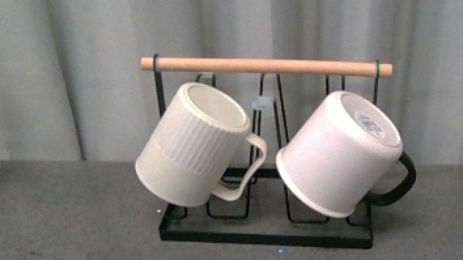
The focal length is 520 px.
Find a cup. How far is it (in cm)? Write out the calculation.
Pixel: (203, 128)
Edges: (172, 203), (235, 102)
Size in the image = √((235 − 172)² + (203 − 102)²) = 119 px
True size ≈ 11.4 cm
Depth = focal length × true size ÷ size in the image = 520 × 11.4 ÷ 119 = 49.8 cm
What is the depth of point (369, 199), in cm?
52.9
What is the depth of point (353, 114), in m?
0.470
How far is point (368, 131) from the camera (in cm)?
45.6
